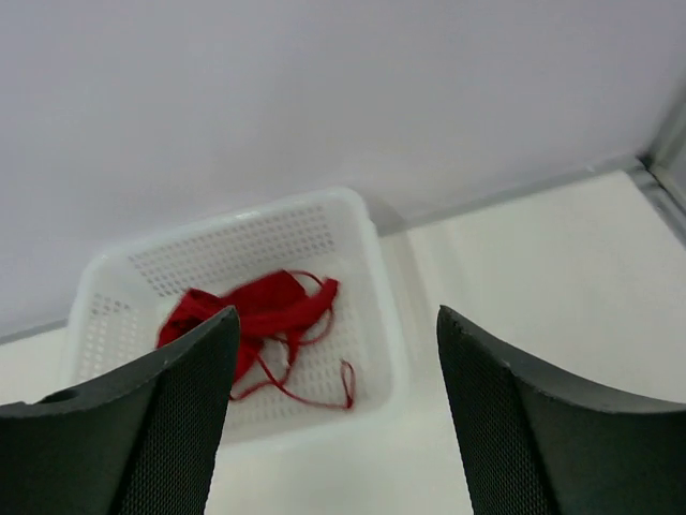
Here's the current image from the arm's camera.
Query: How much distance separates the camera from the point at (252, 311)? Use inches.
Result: 19.3
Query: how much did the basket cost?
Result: Can't tell from the photo.
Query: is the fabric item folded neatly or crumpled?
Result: It's crumpled, with its thin straps lying loose.
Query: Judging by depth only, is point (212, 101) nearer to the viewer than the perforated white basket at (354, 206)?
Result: Yes
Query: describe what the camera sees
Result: A white perforated basket holding a crumpled red fabric item with thin straps sits on a white surface against a pale wall, with two dark gripper fingers in the foreground.
